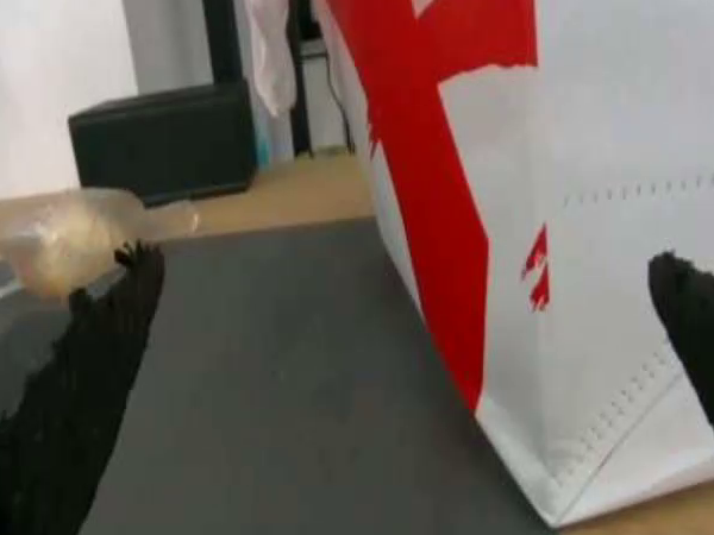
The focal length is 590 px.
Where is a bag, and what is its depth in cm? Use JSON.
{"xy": [618, 50], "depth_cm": 18.5}
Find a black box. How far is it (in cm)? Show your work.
Location: (170, 145)
Edges: (77, 161), (253, 133)
Span in pixels = sqrt((253 - 77)^2 + (161 - 133)^2) = 178 px
True span: about 20.9 cm
Distance from the camera = focal length * true span / span in pixels = 590 * 20.9 / 178 = 69.3 cm
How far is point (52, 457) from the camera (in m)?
0.082
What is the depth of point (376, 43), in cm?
23.5
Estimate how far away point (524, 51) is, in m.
0.188
